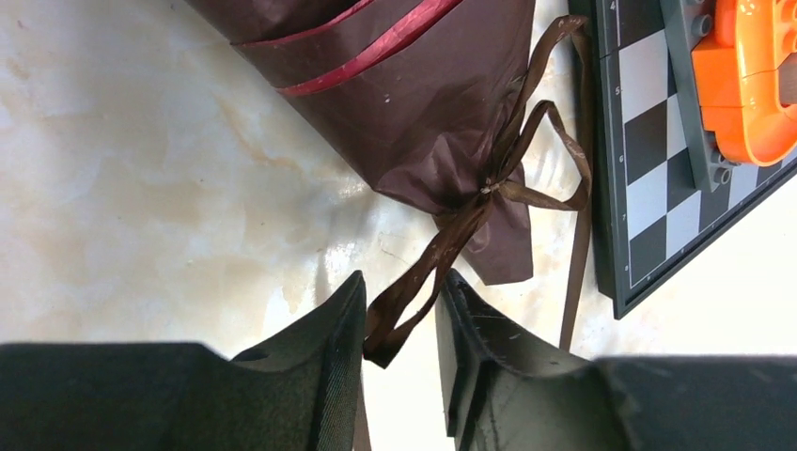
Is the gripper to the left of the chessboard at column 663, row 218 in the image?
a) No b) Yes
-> b)
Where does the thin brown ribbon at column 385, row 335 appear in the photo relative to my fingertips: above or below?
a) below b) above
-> a)
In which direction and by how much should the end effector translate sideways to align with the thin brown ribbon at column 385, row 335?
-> Left 0.6 cm
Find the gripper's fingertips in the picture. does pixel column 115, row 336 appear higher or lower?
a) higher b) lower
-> b)
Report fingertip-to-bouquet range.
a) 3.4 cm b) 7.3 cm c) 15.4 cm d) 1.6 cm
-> b)
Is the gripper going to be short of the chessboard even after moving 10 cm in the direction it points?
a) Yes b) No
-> b)
